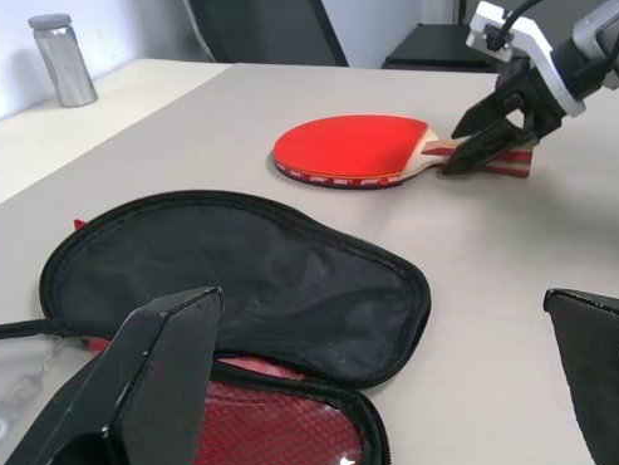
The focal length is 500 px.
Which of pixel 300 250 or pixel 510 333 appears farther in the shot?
pixel 300 250

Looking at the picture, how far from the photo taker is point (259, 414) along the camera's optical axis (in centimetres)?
25.3

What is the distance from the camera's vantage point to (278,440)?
0.787ft

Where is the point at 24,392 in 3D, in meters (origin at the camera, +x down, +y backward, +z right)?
(0.093, -0.291, -0.164)

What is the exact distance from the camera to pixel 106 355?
7.0 centimetres

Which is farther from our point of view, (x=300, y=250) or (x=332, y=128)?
(x=332, y=128)

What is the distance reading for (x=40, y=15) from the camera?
77.5cm

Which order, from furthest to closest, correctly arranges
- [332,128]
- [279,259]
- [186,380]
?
[332,128] > [279,259] > [186,380]

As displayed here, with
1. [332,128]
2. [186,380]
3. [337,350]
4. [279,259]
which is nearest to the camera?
[186,380]

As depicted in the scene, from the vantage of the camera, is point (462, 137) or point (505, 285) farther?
point (462, 137)

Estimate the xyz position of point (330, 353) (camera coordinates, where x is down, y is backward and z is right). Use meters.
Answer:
(0.070, -0.280, 0.013)

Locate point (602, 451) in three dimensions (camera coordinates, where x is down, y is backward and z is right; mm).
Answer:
(36, -75, 48)

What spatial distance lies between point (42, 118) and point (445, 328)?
64.8 cm

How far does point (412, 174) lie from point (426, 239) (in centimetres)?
9.7

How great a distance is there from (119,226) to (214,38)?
602 mm

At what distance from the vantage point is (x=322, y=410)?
25.3 centimetres

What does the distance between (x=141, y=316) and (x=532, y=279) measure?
0.306 metres

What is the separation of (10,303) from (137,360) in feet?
1.167

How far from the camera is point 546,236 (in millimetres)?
362

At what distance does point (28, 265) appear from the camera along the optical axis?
1.331 feet

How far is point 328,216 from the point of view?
1.386 feet

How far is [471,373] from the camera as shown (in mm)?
267

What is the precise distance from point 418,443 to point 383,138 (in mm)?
344
